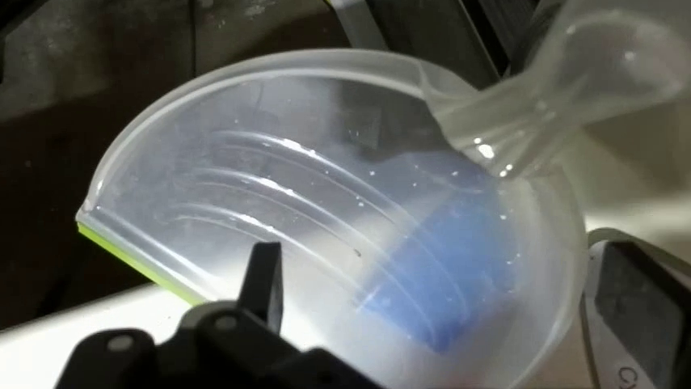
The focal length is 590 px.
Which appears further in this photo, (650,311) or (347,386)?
(650,311)

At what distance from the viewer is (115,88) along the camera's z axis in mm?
1386

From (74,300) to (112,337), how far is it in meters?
1.300

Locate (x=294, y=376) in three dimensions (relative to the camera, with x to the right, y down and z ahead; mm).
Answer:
(-8, 28, 91)

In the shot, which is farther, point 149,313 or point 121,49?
point 121,49

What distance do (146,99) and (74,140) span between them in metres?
0.190

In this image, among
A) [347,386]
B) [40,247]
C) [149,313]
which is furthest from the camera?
[40,247]

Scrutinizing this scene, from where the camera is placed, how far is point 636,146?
259 mm

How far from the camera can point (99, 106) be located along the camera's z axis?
137.8cm

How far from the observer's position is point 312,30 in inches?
51.72

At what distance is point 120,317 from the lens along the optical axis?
0.330 meters

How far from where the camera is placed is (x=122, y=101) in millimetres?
1379

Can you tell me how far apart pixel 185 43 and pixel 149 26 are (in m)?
0.098

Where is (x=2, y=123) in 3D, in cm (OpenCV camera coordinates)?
(-80.5, -16.7, 137.3)

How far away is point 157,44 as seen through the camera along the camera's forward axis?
4.601ft

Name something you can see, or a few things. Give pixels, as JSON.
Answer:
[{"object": "dustpan", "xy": [265, 175]}]

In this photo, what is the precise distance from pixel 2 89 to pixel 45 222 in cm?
35.1

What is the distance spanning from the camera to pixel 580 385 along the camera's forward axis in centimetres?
26.6
